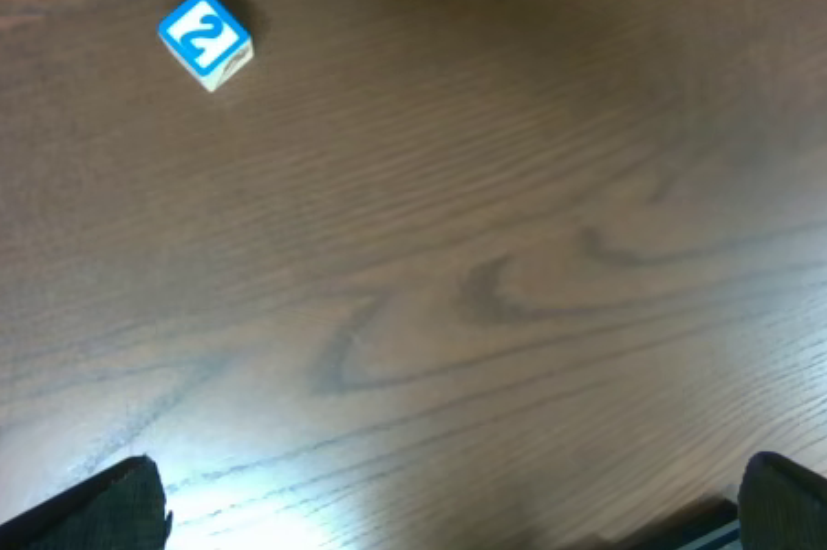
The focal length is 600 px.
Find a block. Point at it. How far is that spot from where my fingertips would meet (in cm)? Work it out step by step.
Where the fingertips would meet: pixel (441, 502), depth ~ 9.5 cm
Block: pixel (205, 37), depth ~ 26.7 cm
Ahead = object depth - fingertip depth = 26.7 - 9.5 = 17.2 cm
Right of the fingertips ~ -10.7 cm
Down from the fingertips ~ -14.7 cm
Distance = sqrt(ahead**2 + right**2 + down**2) = sqrt(17.2**2 + (-10.7)**2 + (-14.7)**2) = 25.0 cm
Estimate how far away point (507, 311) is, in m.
0.347
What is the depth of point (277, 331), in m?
0.316
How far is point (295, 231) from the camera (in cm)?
31.4
